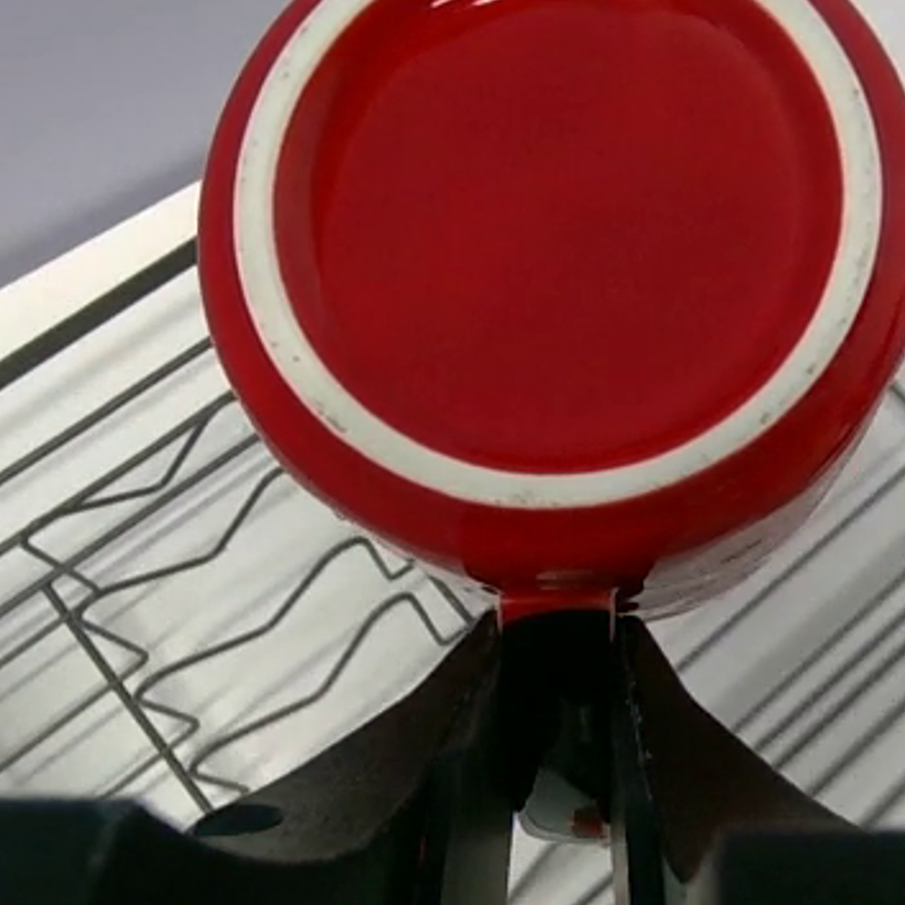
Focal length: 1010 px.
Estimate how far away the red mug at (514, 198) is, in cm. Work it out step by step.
Real span ≈ 8.1 cm
Edge pixels: (261, 44), (867, 414)
Apparent span = √((867 - 261)² + (414 - 44)²) = 710 px
Depth = focal length · real span / apparent span = 1010 · 8.1 / 710 = 11.5 cm
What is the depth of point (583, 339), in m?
0.110
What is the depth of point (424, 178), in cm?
11.6
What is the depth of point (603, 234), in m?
0.112
